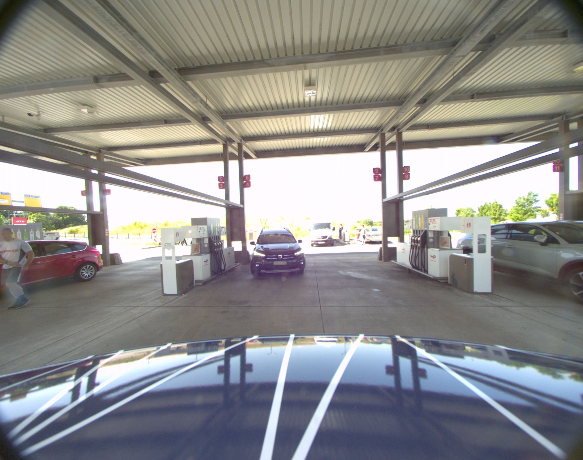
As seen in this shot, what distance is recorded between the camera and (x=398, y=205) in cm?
877

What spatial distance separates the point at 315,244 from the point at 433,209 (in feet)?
89.1

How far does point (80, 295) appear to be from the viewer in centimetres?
583

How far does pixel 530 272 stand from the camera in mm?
4412

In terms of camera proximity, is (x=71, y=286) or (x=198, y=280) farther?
(x=71, y=286)

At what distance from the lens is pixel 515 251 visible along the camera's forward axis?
4775mm

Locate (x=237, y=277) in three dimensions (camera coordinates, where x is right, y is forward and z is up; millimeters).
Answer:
(-1998, 7397, -1638)

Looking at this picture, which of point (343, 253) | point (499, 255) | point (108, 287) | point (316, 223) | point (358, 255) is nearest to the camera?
point (499, 255)

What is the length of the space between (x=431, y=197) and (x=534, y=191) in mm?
34768

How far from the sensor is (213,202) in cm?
647

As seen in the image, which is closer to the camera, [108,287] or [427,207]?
[108,287]

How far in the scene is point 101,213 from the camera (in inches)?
389

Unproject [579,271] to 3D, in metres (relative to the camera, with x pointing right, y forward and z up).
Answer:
(4.98, 3.56, -0.69)

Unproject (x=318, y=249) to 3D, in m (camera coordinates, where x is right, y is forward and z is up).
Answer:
(2.11, 16.50, -1.38)

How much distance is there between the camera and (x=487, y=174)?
356 centimetres

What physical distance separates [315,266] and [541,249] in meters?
6.48

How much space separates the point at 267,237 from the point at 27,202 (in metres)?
58.6

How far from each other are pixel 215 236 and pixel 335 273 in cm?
444

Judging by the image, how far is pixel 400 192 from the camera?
341 inches

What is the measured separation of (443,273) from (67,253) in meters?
11.5

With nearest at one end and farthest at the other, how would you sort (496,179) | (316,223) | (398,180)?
(496,179), (398,180), (316,223)

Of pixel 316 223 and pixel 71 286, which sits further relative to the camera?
pixel 316 223

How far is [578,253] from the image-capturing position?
3751mm
